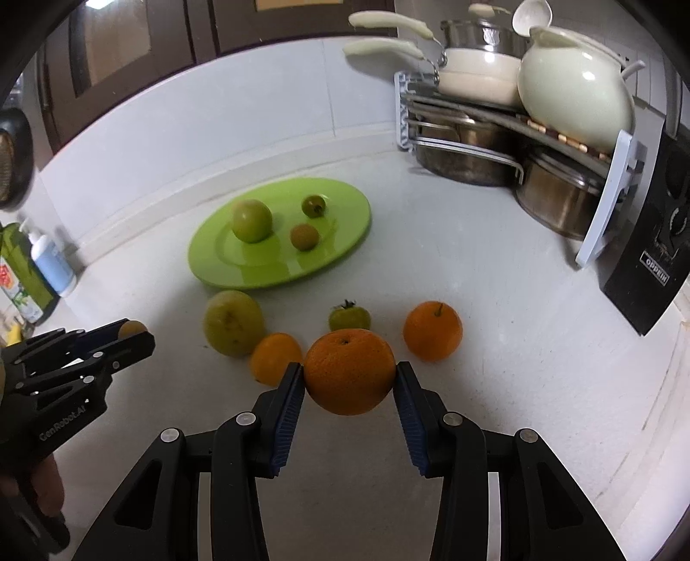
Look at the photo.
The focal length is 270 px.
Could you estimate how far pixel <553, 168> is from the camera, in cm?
about 22.2 cm

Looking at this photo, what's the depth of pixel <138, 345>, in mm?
about 130 mm

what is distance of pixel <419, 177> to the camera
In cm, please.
about 37.9 cm

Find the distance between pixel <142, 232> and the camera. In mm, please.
about 378 mm

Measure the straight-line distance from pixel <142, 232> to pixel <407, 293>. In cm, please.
about 48.0 cm

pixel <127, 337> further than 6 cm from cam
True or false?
true

